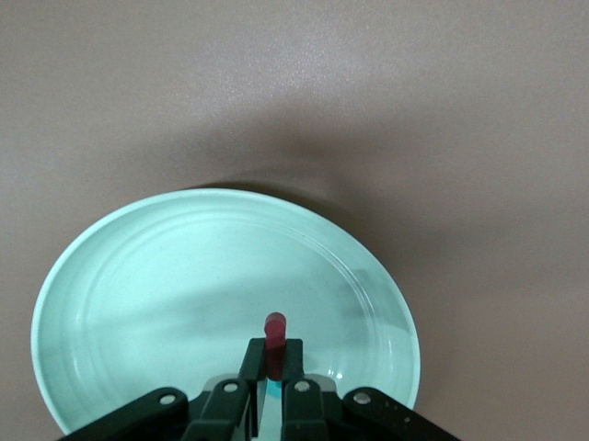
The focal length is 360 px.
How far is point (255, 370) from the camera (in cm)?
13.1
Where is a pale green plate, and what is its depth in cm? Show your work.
Position in the image: (156, 299)
Endpoints: (33, 318), (399, 290)
Size in pixels = sqrt((399 - 33)^2 + (318 - 290)^2) = 367 px
Actual size: about 17.8 cm
Depth = focal length * actual size / size in pixels = 360 * 17.8 / 367 = 17.5 cm
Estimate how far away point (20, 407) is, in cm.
22.3
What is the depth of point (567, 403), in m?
0.213
